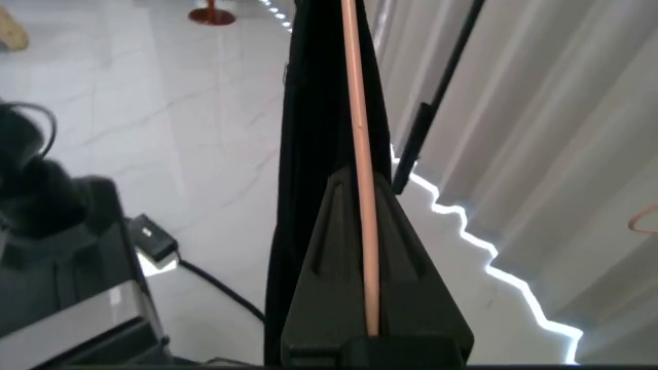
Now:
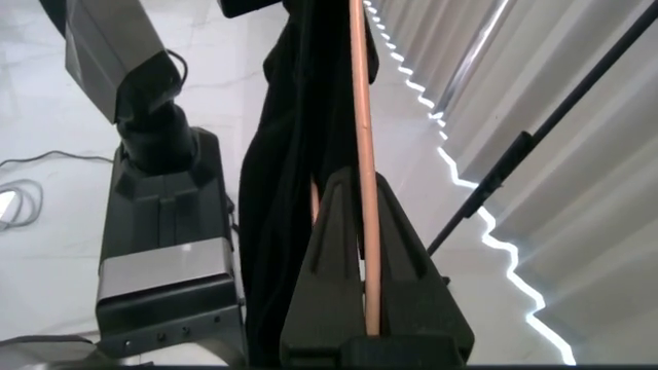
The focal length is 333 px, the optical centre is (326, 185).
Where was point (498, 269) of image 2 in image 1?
[452, 232]
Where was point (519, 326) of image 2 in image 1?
[481, 277]
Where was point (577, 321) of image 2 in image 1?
[527, 259]
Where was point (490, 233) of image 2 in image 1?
[437, 201]
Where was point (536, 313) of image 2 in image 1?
[492, 263]
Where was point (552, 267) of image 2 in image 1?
[495, 217]
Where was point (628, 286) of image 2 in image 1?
[558, 216]
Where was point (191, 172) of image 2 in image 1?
[86, 223]
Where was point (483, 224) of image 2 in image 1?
[428, 194]
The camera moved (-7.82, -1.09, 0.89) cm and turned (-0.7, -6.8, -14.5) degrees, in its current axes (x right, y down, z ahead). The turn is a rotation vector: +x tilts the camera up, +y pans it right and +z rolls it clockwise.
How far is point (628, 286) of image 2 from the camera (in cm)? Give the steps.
Match in image 1: (558, 216)
Lens distortion: too large to triangulate
Estimated depth ~ 107.0 cm
